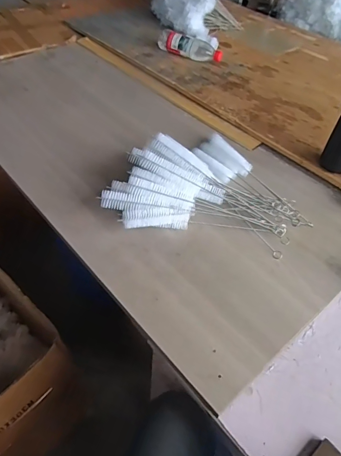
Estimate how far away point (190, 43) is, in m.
1.195
